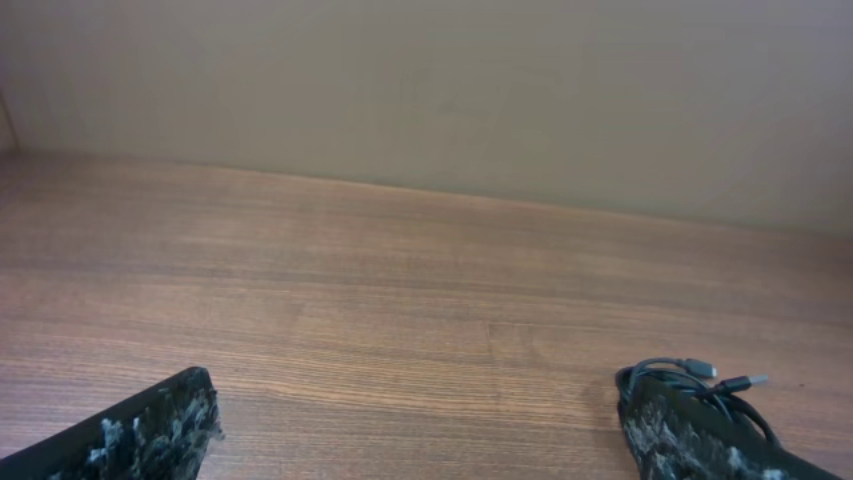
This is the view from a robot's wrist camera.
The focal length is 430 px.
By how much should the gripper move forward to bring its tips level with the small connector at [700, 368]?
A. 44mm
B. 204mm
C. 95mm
B. 204mm
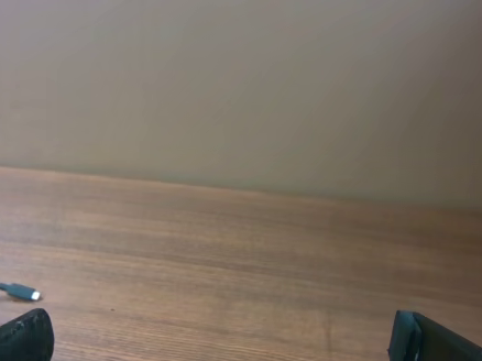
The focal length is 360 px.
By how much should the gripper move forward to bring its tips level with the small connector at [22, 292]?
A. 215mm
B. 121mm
A. 215mm
